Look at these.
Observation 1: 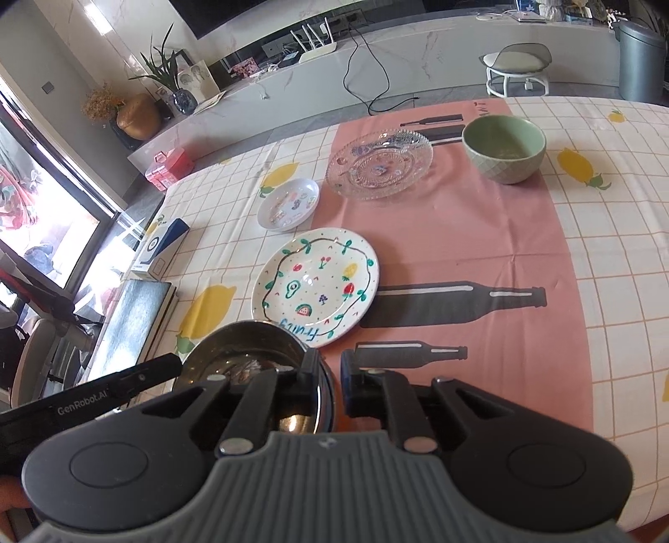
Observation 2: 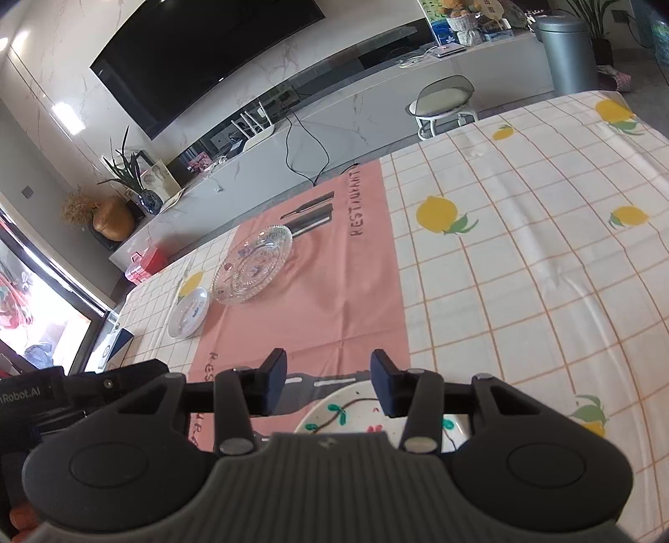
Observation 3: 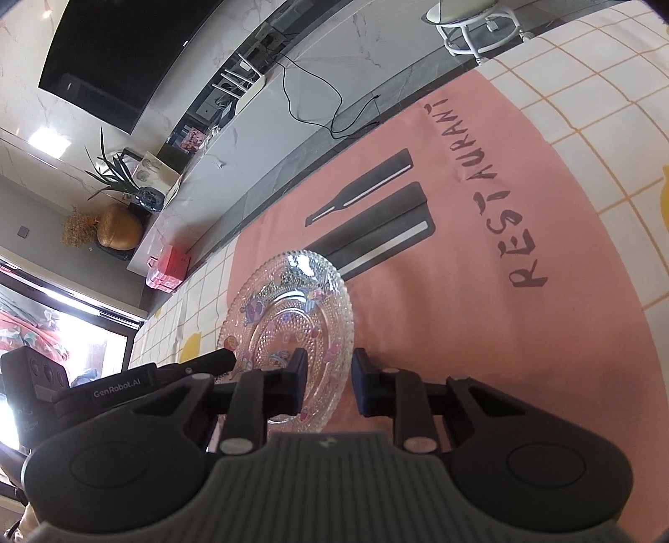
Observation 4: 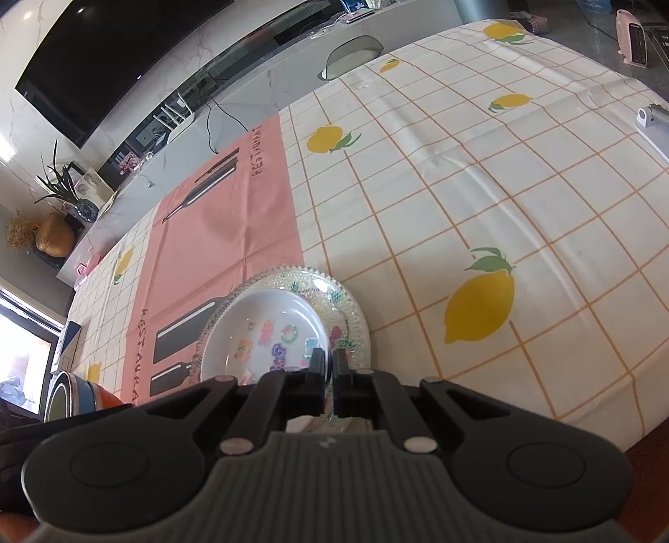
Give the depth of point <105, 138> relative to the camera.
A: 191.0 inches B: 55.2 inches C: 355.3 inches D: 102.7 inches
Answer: B
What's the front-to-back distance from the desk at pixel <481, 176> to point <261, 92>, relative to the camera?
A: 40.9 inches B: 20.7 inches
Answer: A
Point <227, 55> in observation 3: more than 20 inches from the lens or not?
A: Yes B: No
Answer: A
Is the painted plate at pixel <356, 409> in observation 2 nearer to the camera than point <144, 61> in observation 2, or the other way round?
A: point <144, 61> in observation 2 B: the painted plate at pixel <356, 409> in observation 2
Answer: B
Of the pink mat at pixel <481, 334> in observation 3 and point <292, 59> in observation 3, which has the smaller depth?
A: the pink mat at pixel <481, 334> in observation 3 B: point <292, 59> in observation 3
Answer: A
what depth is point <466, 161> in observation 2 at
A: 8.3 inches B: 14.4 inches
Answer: B
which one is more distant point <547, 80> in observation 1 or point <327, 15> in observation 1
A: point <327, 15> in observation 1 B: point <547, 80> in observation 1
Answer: A
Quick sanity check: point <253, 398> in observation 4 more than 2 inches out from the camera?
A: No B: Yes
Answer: B
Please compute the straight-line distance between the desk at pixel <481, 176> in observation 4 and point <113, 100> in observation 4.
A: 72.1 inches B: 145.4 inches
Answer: A
